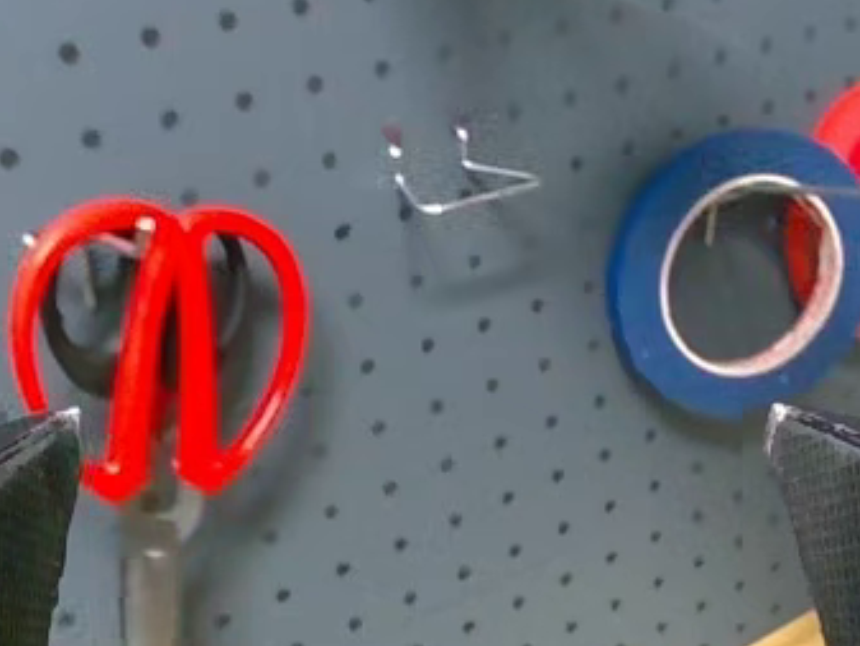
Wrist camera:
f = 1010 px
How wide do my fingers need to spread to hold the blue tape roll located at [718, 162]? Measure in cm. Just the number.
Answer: 11.2
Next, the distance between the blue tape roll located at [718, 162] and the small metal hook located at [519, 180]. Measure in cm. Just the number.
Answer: 7.9
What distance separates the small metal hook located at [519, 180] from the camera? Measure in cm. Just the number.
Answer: 35.6
